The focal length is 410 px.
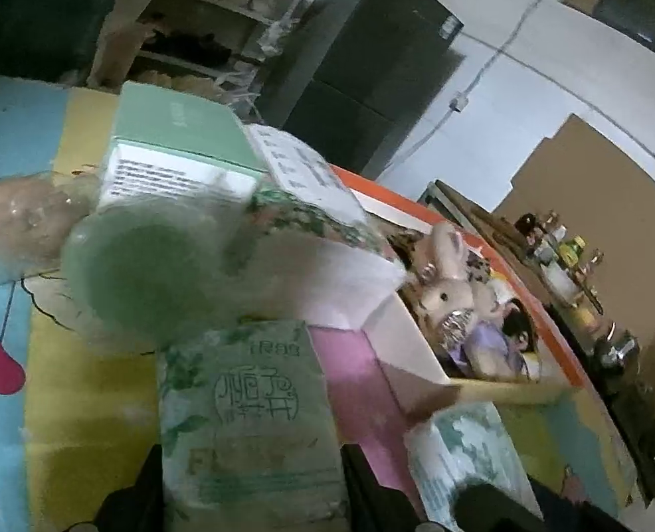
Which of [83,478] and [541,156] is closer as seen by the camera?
[83,478]

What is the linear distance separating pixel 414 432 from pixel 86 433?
11.9cm

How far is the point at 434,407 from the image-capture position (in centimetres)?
20.0

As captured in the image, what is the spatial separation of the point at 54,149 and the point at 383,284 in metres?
0.219

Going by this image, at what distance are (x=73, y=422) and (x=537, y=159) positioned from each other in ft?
6.358

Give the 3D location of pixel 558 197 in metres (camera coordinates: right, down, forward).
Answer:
(0.994, -0.336, 1.539)

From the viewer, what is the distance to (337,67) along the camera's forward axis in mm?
1799

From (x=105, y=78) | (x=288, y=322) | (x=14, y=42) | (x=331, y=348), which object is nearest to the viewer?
(x=288, y=322)

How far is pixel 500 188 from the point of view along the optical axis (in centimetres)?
179.8

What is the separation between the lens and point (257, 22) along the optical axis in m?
1.848

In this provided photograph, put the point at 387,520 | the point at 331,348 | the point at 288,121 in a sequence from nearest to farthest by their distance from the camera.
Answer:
the point at 387,520 → the point at 331,348 → the point at 288,121

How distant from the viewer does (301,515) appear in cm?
8.4

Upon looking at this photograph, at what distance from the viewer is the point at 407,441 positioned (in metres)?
0.147

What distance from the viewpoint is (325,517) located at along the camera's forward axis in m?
0.085

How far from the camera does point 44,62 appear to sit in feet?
2.075

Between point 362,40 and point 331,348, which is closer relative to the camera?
point 331,348

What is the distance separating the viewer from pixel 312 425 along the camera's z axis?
10.5 centimetres

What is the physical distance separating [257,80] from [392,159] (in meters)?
0.889

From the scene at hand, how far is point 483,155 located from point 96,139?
1.952 metres

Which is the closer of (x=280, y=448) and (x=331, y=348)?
(x=280, y=448)

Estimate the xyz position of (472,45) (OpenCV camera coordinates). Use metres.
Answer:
(0.860, -1.282, 1.981)

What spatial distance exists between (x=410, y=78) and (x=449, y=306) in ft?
6.764

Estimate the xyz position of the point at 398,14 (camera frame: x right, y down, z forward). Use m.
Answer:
(0.387, -1.221, 1.671)
